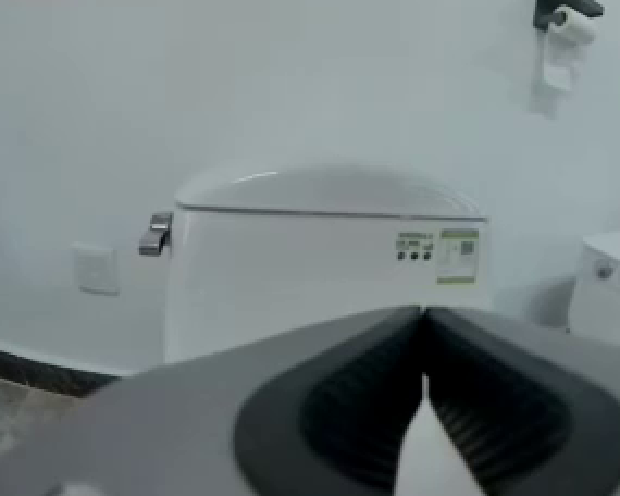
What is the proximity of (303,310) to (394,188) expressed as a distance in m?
0.17

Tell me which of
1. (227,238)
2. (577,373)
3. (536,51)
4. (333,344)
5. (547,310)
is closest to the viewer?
(577,373)

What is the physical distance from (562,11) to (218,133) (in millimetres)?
798

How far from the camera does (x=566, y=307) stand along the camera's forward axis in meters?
0.91

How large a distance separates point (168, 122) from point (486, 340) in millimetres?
622

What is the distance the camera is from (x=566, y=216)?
0.76m

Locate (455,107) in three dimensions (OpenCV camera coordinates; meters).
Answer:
(0.304, -0.293, 0.603)

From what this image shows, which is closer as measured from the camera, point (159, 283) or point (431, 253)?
point (431, 253)

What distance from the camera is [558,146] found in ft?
2.19

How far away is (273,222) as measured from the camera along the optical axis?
13.80 inches

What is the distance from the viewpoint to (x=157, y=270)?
2.237ft

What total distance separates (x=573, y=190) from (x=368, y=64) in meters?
0.70

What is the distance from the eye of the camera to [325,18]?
510 millimetres

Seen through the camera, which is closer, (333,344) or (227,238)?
(333,344)

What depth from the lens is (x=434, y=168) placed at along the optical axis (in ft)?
2.15

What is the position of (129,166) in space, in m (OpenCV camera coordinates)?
(-0.338, -0.130, 0.595)

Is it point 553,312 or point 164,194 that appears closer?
point 164,194

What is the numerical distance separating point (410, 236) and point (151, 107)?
0.50 m

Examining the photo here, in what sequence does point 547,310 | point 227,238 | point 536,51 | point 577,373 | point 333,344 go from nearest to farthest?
point 577,373
point 333,344
point 227,238
point 536,51
point 547,310

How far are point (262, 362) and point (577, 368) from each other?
2.91 inches

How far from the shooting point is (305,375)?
0.258 feet

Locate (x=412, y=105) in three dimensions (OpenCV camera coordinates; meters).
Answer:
(0.199, -0.284, 0.594)

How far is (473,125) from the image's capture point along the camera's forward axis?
0.62 m
